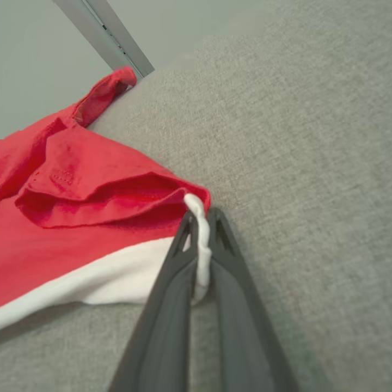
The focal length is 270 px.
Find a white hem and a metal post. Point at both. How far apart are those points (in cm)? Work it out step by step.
White hem: at (198, 239), depth ≈ 8.5 cm
Metal post: at (102, 35), depth ≈ 49.4 cm
Offset in the image plane ≈ 35.7 cm
Depth offset = 49.4 − 8.5 = 40.9 cm
Distance = √(offset in the image plane² + depth offset²) = √(35.7² + 40.9²) = 54.3 cm
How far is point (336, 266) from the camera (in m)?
0.080
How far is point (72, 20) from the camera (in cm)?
46.6
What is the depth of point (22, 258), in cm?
13.3
